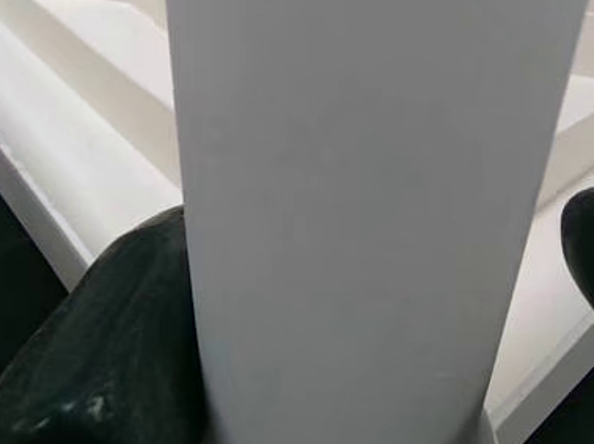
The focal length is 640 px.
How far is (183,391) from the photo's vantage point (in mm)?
70

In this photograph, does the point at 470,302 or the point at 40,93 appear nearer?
the point at 470,302

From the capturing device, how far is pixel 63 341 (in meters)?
0.064

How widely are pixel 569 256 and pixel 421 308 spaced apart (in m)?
0.046

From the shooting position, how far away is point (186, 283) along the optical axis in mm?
72

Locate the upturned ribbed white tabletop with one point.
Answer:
(43, 38)

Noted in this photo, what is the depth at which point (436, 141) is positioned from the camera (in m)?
0.053

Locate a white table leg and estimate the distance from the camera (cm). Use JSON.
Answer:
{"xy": [371, 151], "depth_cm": 5.3}

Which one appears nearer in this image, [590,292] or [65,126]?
[590,292]

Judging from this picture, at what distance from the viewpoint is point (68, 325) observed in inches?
2.58

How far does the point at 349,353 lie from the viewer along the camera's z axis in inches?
2.45

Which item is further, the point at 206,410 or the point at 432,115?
the point at 206,410

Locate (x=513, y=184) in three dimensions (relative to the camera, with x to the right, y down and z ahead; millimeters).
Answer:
(20, -4, 58)

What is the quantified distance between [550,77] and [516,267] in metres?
0.021

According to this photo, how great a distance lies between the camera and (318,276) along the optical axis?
0.192ft

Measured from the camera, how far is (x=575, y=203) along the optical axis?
0.093m

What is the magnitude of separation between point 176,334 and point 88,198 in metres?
0.149

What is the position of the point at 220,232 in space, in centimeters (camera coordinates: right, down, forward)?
(-0.7, 0.1, 6.1)
